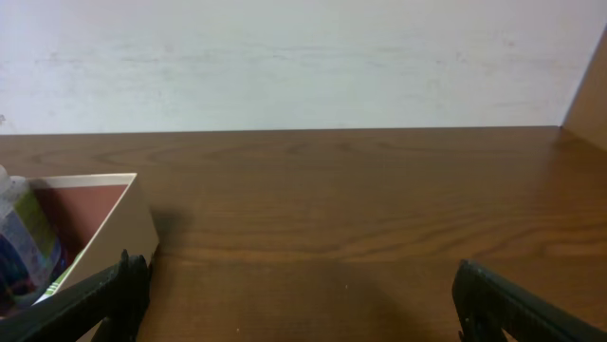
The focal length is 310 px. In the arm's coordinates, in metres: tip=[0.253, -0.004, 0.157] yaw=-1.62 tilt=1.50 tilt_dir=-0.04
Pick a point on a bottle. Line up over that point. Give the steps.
Bottle: pixel (32, 252)
Where the gripper would land: below the image
Offset right in the image: about -0.243 m
Offset up in the image: about 0.131 m
Image right, in the arm's axes = (cos(yaw), sin(yaw)) = (cos(-1.62), sin(-1.62)) = (-0.049, -0.999)
Image up, in the arm's axes = (-sin(yaw), cos(yaw)) = (0.999, -0.049)
Move = offset right * image right + offset up * image up = -0.243 * (-0.049, -0.999) + 0.131 * (0.999, -0.049) = (0.143, 0.236) m
New position = tip + move = (0.253, -0.004) + (0.143, 0.236) = (0.396, 0.232) m
Distance to move = sqrt(0.143^2 + 0.236^2) = 0.276 m
Already lined up (within 0.02 m)? 0.276 >= 0.02, so no
